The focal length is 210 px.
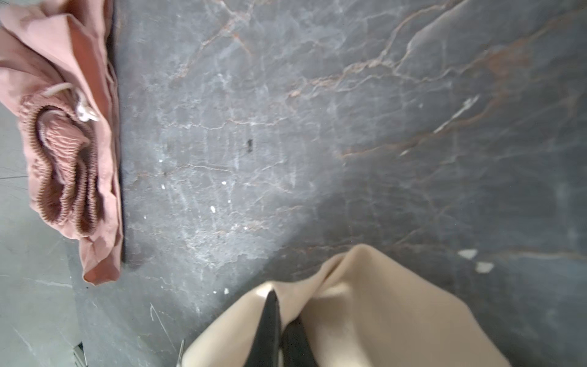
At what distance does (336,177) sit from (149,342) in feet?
1.14

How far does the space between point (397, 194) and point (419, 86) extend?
46 mm

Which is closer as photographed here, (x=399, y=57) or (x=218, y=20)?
(x=399, y=57)

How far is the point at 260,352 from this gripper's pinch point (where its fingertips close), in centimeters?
3.4

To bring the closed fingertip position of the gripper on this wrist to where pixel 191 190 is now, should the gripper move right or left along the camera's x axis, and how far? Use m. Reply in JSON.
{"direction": "left", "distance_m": 0.081}

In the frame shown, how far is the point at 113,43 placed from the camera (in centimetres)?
21.2

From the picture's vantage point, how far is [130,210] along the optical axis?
252 mm

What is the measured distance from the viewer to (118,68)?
0.700ft

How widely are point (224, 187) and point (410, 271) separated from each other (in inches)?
5.09

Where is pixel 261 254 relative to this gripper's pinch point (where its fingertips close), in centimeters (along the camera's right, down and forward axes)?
(-1.5, -0.1, 5.8)

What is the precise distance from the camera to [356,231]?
11.3 centimetres

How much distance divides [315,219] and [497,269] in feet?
0.27

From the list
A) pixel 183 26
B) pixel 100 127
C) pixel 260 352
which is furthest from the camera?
pixel 100 127

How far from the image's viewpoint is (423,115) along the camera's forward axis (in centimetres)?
9.0

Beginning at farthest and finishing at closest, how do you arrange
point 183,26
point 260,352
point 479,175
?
point 183,26
point 479,175
point 260,352

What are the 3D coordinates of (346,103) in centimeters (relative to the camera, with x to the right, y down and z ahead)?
(3.2, -3.8, 10.5)

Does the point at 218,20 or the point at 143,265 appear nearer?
the point at 218,20

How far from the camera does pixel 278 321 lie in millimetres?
75

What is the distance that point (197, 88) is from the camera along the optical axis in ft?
0.52

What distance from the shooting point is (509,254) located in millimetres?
82

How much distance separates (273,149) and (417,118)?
78mm

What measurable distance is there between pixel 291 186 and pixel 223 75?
0.09 m

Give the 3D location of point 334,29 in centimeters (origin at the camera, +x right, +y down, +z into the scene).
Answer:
(2.5, -7.2, 10.3)

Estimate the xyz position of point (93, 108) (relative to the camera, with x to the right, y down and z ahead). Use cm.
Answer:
(-19.6, -7.2, 21.2)

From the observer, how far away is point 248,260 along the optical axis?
160mm

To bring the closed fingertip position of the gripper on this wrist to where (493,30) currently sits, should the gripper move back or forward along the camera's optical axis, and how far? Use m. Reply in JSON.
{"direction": "back", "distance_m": 0.019}
